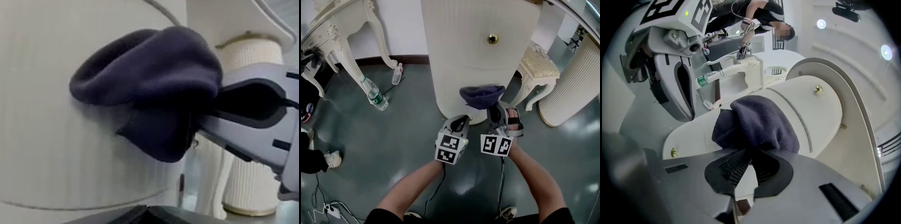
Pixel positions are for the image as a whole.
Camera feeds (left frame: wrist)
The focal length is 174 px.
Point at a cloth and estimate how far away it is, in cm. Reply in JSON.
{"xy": [149, 87], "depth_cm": 12.8}
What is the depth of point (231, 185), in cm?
61.8
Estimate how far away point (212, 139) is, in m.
0.148
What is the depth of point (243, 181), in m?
0.594
